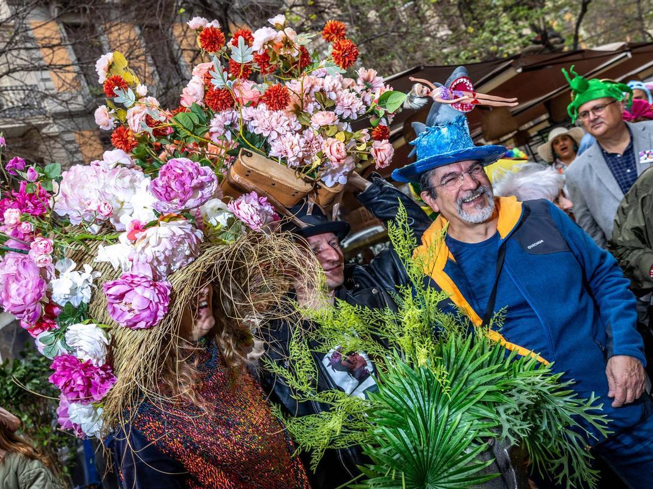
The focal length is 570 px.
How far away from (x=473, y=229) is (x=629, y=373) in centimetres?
80

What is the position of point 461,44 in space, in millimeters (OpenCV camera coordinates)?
(2438, -3632, 10311)

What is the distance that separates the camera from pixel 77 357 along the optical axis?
6.07 ft

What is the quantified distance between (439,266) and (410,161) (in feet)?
14.1

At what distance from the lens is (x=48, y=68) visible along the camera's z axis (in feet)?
18.8

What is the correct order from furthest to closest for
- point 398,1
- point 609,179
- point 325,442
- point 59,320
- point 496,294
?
point 398,1
point 609,179
point 496,294
point 59,320
point 325,442

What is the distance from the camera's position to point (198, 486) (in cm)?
209

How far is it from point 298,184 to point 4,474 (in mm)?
2645

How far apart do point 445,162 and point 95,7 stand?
5.83 metres

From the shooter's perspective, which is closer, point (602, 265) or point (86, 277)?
point (86, 277)

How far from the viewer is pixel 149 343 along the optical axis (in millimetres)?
1833

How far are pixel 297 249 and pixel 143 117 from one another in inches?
32.5

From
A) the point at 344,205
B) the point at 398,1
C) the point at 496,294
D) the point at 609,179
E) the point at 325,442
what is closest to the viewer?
the point at 325,442

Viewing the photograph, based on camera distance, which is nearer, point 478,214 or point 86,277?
point 86,277

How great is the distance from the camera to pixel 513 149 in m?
4.72

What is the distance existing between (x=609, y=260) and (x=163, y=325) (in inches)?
71.6

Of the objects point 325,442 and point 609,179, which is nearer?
point 325,442

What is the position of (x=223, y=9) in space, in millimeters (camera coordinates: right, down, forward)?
(-1301, -2976, 7142)

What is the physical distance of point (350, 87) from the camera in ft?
7.91

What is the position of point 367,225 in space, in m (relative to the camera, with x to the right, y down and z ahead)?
(0.62, -0.29, 8.56)

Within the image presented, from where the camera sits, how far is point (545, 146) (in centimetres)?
613

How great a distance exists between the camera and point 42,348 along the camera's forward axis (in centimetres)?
192

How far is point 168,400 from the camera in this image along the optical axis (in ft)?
6.39
